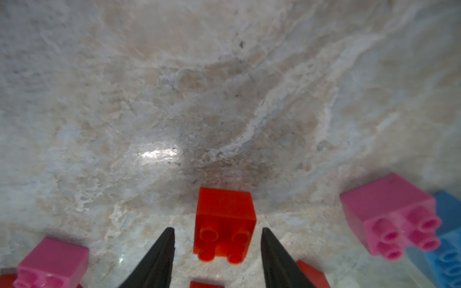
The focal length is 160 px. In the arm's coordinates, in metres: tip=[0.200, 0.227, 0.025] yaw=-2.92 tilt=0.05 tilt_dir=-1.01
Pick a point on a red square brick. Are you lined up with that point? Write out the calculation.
Red square brick: pixel (224, 211)
Going straight down, the gripper lands at: (221, 236)
Error right in the image ≈ 0.001 m
Error up in the image ≈ 0.021 m
Image right, in the arm's axes = (cos(yaw), sin(yaw)) = (cos(-2.92), sin(-2.92)) = (-0.976, -0.220)
Image up, in the arm's axes = (-sin(yaw), cos(yaw)) = (0.220, -0.976)
Move = error right · image right + error up · image up = 0.001 · (-0.976, -0.220) + 0.021 · (0.220, -0.976) = (0.004, -0.021) m
Goal = tip + move = (0.200, 0.227) + (0.004, -0.021) = (0.204, 0.206) m
Length of the move = √(0.004² + (-0.021)²) = 0.021 m
Lined up (within 0.02 m)? 0.021 ≥ 0.02, so no
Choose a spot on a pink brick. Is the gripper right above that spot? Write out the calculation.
Pink brick: pixel (389, 211)
Going straight down, the gripper lands at: (221, 236)
Error right in the image ≈ 0.084 m
Error up in the image ≈ 0.024 m
Image right, in the arm's axes = (cos(yaw), sin(yaw)) = (cos(-2.92), sin(-2.92)) = (-0.976, -0.220)
Image up, in the arm's axes = (-sin(yaw), cos(yaw)) = (0.220, -0.976)
Move = error right · image right + error up · image up = 0.084 · (-0.976, -0.220) + 0.024 · (0.220, -0.976) = (-0.077, -0.042) m
Goal = tip + move = (0.200, 0.227) + (-0.077, -0.042) = (0.123, 0.185) m
Length of the move = √((-0.077)² + (-0.042)²) = 0.088 m
Lined up (within 0.02 m)? 0.088 ≥ 0.02, so no
